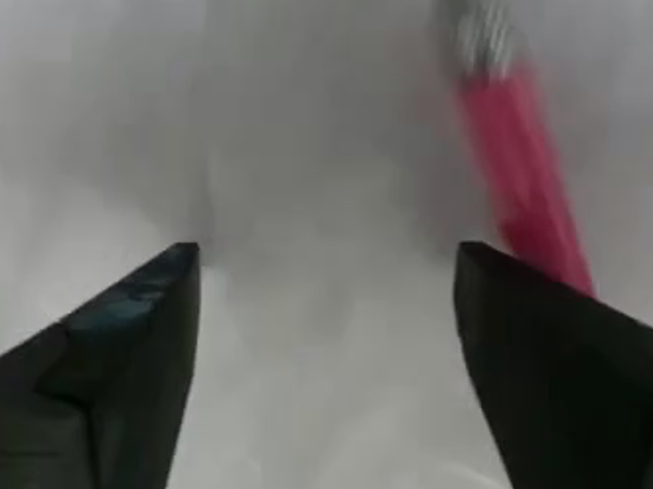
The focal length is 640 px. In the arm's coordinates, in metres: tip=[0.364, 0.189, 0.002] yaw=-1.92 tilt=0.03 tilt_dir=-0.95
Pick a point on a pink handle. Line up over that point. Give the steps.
Pink handle: at (507, 133)
Spot straight below the gripper: (324, 281)
Error right in the picture ≈ 0.025 m
Error up in the picture ≈ 0.028 m
Picture right, in the arm's axes = (cos(yaw), sin(yaw)) = (cos(-1.92), sin(-1.92)) = (-0.342, -0.940)
Picture up, in the arm's axes = (-sin(yaw), cos(yaw)) = (0.940, -0.342)
Move = error right × picture right + error up × picture up = 0.025 × (-0.342, -0.940) + 0.028 × (0.940, -0.342) = (0.018, -0.033) m
New position = tip + move = (0.364, 0.189) + (0.018, -0.033) = (0.382, 0.156) m
Length of the move = √(0.018² + (-0.033)²) = 0.038 m
Lined up to begin with (within 0.02 m)? 0.038 ≥ 0.02, so no
